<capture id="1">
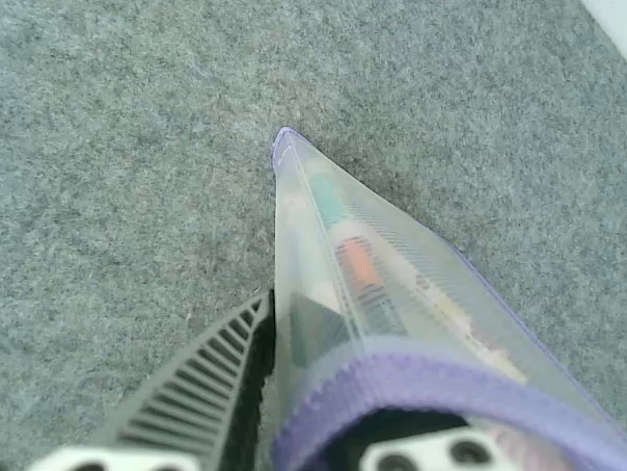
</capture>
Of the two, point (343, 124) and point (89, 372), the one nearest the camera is point (89, 372).
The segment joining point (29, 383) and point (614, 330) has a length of 40.0 cm.
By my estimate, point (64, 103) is 23.1 cm from the camera.
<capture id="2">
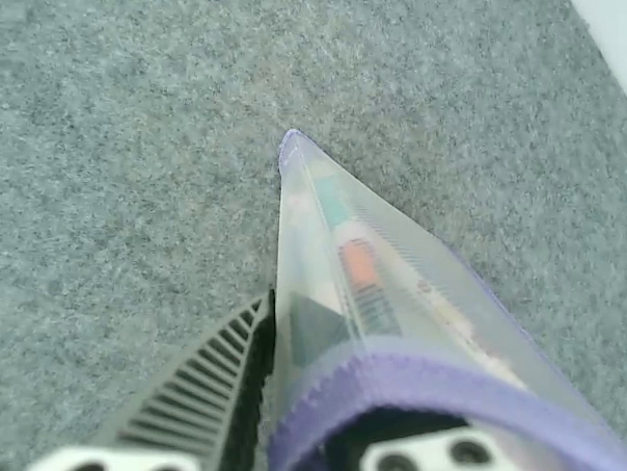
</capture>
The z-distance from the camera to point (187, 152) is 25.2 cm.
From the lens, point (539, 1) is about 34.2 cm away.
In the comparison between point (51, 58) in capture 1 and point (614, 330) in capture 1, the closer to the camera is point (51, 58) in capture 1.
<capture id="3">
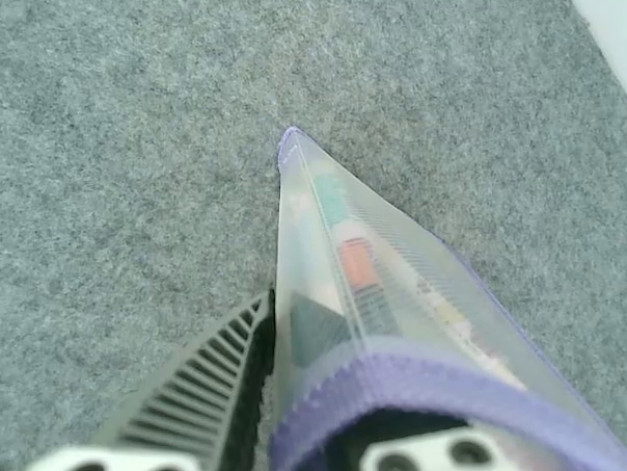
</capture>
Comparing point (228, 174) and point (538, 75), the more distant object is point (538, 75).
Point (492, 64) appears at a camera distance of 32.6 cm.
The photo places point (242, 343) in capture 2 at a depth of 10.9 cm.
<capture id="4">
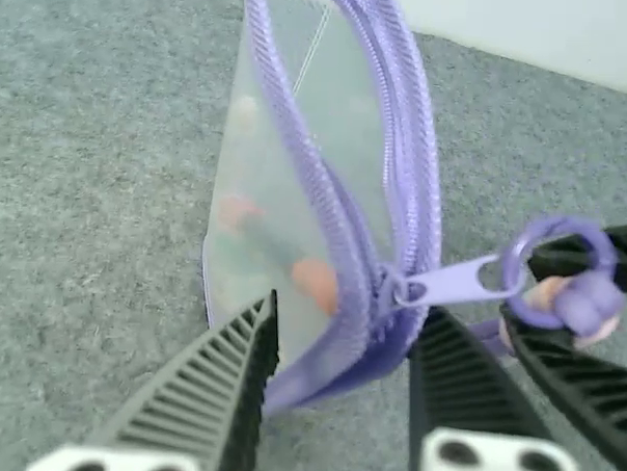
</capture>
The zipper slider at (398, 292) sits 10.0 cm from the camera.
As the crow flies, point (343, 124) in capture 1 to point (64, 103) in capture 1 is 15.1 cm.
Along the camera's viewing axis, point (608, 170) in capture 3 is 36.7 cm out.
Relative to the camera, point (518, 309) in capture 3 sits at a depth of 33.6 cm.
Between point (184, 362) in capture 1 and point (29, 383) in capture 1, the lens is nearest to point (184, 362) in capture 1.
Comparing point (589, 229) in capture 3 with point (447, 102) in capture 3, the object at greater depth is point (589, 229) in capture 3.
